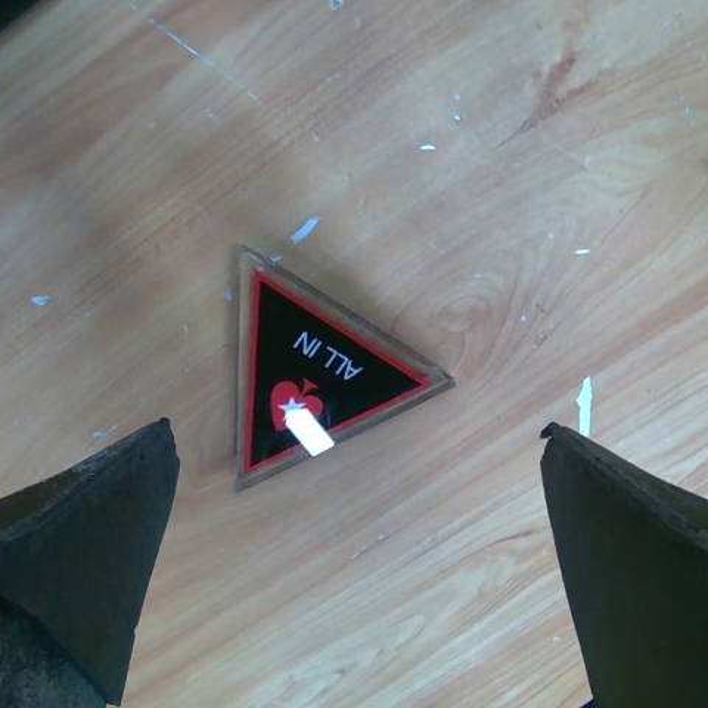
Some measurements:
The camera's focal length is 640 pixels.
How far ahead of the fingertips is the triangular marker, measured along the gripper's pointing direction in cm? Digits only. 2.8
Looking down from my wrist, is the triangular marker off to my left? Yes
